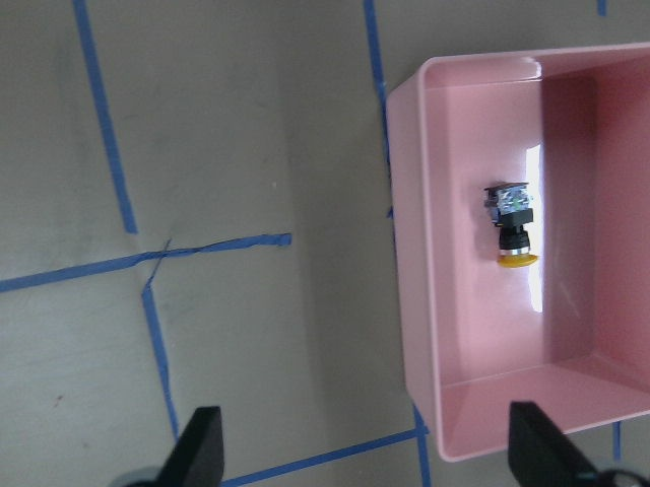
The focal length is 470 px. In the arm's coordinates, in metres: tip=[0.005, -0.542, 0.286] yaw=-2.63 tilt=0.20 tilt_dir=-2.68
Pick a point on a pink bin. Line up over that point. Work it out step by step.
Pink bin: pixel (551, 332)
Where the gripper would land: (282, 273)
Offset right in the image ≈ 0.289 m
Offset up in the image ≈ -0.081 m
Image right, in the arm's axes = (cos(yaw), sin(yaw)) = (cos(-2.63), sin(-2.63)) = (-0.872, -0.490)
Image up, in the arm's axes = (-sin(yaw), cos(yaw)) = (0.490, -0.872)
Move = offset right × image right + offset up × image up = 0.289 × (-0.872, -0.490) + (-0.081) × (0.490, -0.872) = (-0.292, -0.071) m
Goal = tip + move = (0.005, -0.542) + (-0.292, -0.071) = (-0.287, -0.613) m
Distance to move = √((-0.292)² + (-0.071)²) = 0.301 m
Lined up to begin with (within 0.02 m)? 0.301 ≥ 0.02, so no
